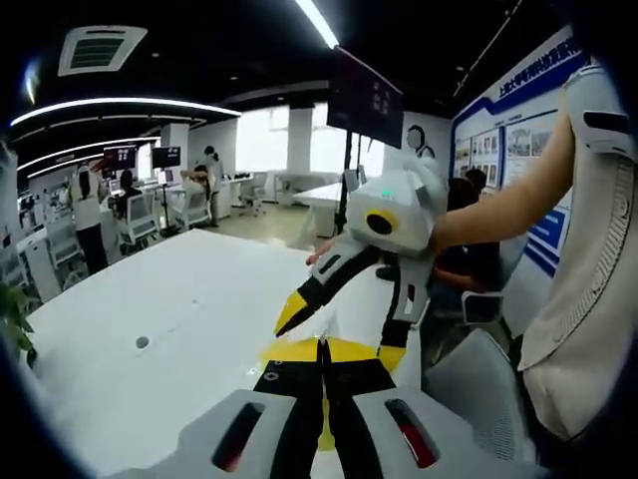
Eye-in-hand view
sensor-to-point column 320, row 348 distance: 10.1 centimetres
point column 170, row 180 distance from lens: 290.8 centimetres
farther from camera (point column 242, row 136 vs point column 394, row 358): point column 242, row 136
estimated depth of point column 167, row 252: 77.8 centimetres
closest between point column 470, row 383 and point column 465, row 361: point column 470, row 383
